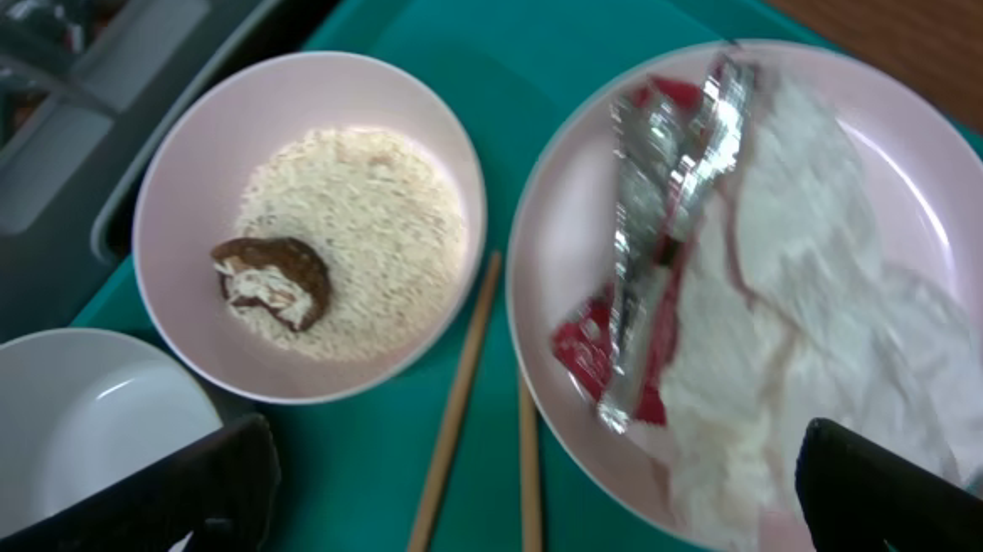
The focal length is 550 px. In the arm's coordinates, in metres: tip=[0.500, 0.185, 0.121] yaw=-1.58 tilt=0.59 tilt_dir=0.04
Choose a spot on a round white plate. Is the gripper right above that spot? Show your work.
Round white plate: at (943, 165)
Spot straight below the gripper: (544, 389)
Offset right in the image ≈ 0.150 m
Offset up in the image ≈ 0.082 m
Image right, in the arm's axes = (cos(yaw), sin(yaw)) = (cos(-1.58), sin(-1.58)) = (-0.009, -1.000)
Image up, in the arm's axes = (-sin(yaw), cos(yaw)) = (1.000, -0.009)
Move = offset right × image right + offset up × image up = 0.150 × (-0.009, -1.000) + 0.082 × (1.000, -0.009) = (0.081, -0.151) m
New position = tip + move = (0.500, 0.185) + (0.081, -0.151) = (0.581, 0.034) m
Distance to move = √(0.081² + (-0.151)²) = 0.171 m
Lined up (within 0.02 m)? 0.171 ≥ 0.02, so no
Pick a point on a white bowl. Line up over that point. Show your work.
White bowl: at (177, 199)
Spot straight below the gripper: (544, 389)
Offset right in the image ≈ -0.131 m
Offset up in the image ≈ 0.066 m
Image right, in the arm's axes = (cos(yaw), sin(yaw)) = (cos(-1.58), sin(-1.58)) = (-0.009, -1.000)
Image up, in the arm's axes = (-sin(yaw), cos(yaw)) = (1.000, -0.009)
Move = offset right × image right + offset up × image up = -0.131 × (-0.009, -1.000) + 0.066 × (1.000, -0.009) = (0.067, 0.130) m
New position = tip + move = (0.500, 0.185) + (0.067, 0.130) = (0.567, 0.315) m
Distance to move = √(0.067² + 0.130²) = 0.146 m
Lined up before the move (within 0.02 m)? 0.146 ≥ 0.02, so no
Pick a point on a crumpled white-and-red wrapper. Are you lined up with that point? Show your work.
Crumpled white-and-red wrapper: at (759, 283)
Spot straight below the gripper: (544, 389)
Offset right in the image ≈ 0.081 m
Offset up in the image ≈ 0.038 m
Image right, in the arm's axes = (cos(yaw), sin(yaw)) = (cos(-1.58), sin(-1.58)) = (-0.009, -1.000)
Image up, in the arm's axes = (-sin(yaw), cos(yaw)) = (1.000, -0.009)
Move = offset right × image right + offset up × image up = 0.081 × (-0.009, -1.000) + 0.038 × (1.000, -0.009) = (0.037, -0.081) m
New position = tip + move = (0.500, 0.185) + (0.037, -0.081) = (0.537, 0.104) m
Distance to move = √(0.037² + (-0.081)²) = 0.089 m
Lined up (within 0.02 m)? 0.089 ≥ 0.02, so no
